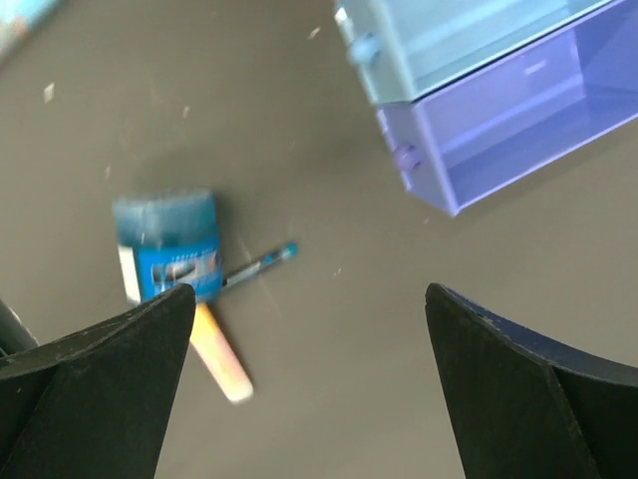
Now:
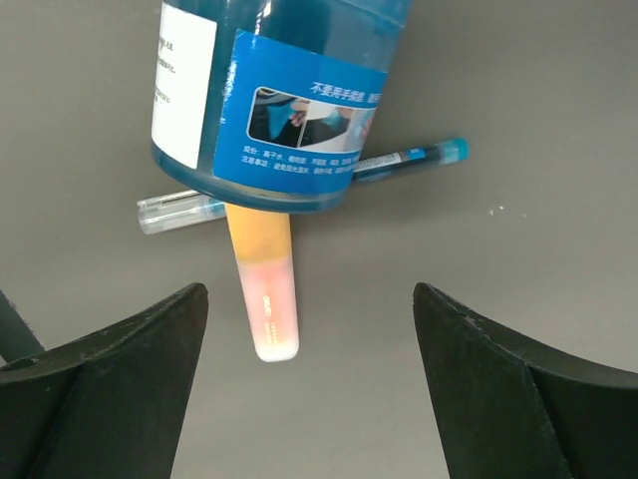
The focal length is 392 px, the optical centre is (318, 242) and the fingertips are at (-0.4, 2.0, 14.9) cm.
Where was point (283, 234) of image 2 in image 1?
[208, 317]
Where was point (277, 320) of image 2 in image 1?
[228, 371]
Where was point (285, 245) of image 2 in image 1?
[213, 323]
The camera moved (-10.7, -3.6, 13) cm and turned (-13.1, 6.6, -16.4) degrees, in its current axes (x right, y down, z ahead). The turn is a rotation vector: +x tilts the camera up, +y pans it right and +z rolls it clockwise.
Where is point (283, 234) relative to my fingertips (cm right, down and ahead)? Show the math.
Same point in image 1: (208, 317)
Lens distortion: small
Corrected for the turn = (208, 317) rotated by (13.1, -6.6, 16.4) degrees = (154, 187)
Shift in x = 154 - 283 = -129 px
Pixels from centre = 154 - 318 = -164 px
Depth = (focal length * move right - pixels from centre * move ahead) / shift = (392 * (-10.7) - (-164) * 13) / (-129) = (-4194.4 - (-2132)) / (-129) = -2062.4 / (-129) = 16.0 cm
Right of the camera = (x - centre x) * depth / focal length = (283 - 318) * 16.0 / 392 = -1.4 cm
Down from the camera = (y - centre y) * depth / focal length = (234 - 242) * 16.0 / 392 = -0.3 cm
Offset = (right, down, depth) - fingertips = (-1.4, -0.3, 16.0) - (-0.4, 2.0, 14.9) = (-1.0, -2.3, 1.1) cm
Between the fingers? no
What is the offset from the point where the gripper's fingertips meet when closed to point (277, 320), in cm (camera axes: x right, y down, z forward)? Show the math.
Same point in image 1: (228, 371)
Lens distortion: small
Corrected for the turn = (228, 371) rotated by (13.1, -6.6, 16.4) degrees = (164, 245)
Shift in x = 164 - 277 = -113 px
Pixels from centre = 164 - 318 = -154 px
Depth = (focal length * move right - pixels from centre * move ahead) / shift = (392 * (-10.7) - (-154) * 13) / (-113) = (-4194.4 - (-2002)) / (-113) = -2192.4 / (-113) = 19.4 cm
Right of the camera = (x - centre x) * depth / focal length = (277 - 318) * 19.4 / 392 = -2.0 cm
Down from the camera = (y - centre y) * depth / focal length = (320 - 242) * 19.4 / 392 = 3.9 cm
Offset = (right, down, depth) - fingertips = (-2.0, 3.9, 19.4) - (-0.4, 2.0, 14.9) = (-1.6, 1.9, 4.5) cm
Between the fingers? no
